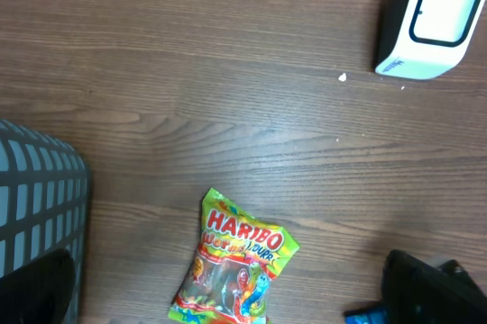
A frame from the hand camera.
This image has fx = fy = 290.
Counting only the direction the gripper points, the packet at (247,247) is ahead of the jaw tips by 22 centimeters.
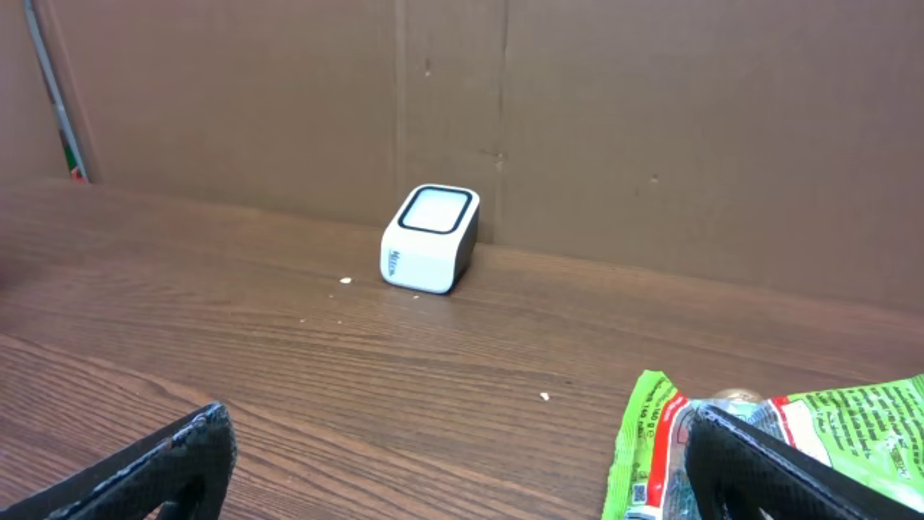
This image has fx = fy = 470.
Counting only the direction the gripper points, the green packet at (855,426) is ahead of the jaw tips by 11 centimeters.
